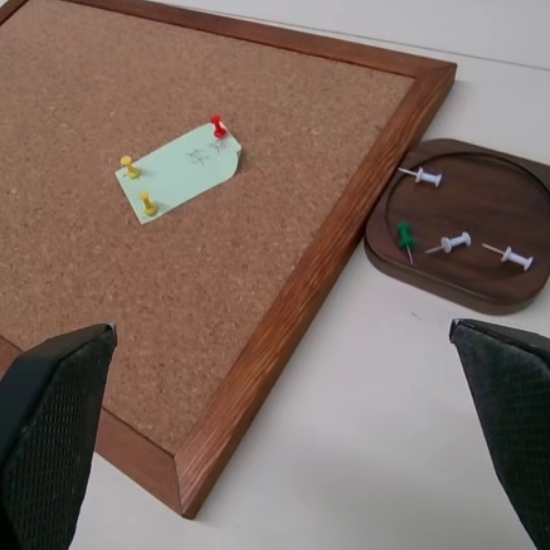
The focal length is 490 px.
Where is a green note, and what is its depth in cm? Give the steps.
Location: (179, 173)
Opposite edges: (127, 199), (236, 142)
Span in the image = sqrt((236 - 127)**2 + (199 - 142)**2) = 123 px
Real span ~ 7.5 cm
Distance = focal length * real span / span in the image = 490 * 7.5 / 123 = 29.9 cm
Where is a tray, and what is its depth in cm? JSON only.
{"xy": [475, 224], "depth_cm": 24.6}
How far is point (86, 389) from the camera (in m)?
0.085
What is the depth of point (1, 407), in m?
0.066
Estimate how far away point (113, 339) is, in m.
0.102
